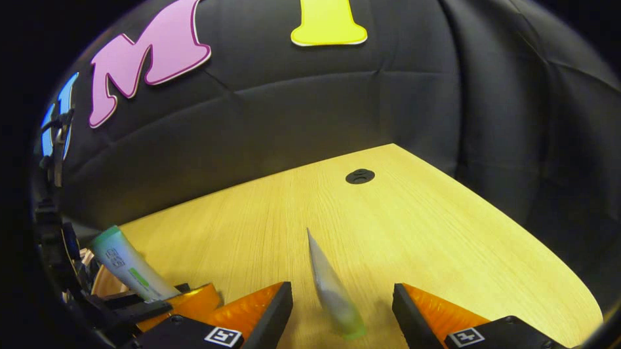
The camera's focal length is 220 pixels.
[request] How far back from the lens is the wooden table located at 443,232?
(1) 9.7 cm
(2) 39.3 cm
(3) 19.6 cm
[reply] 3
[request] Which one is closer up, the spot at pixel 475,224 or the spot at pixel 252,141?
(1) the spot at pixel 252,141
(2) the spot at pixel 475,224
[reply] 2
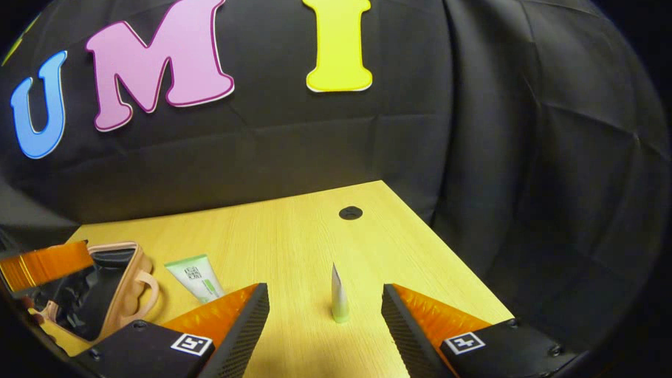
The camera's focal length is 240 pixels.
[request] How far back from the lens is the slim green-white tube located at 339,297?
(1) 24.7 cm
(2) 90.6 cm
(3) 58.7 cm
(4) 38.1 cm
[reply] 1
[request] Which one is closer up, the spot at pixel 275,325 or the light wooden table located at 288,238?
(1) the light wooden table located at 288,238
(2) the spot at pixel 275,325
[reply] 2
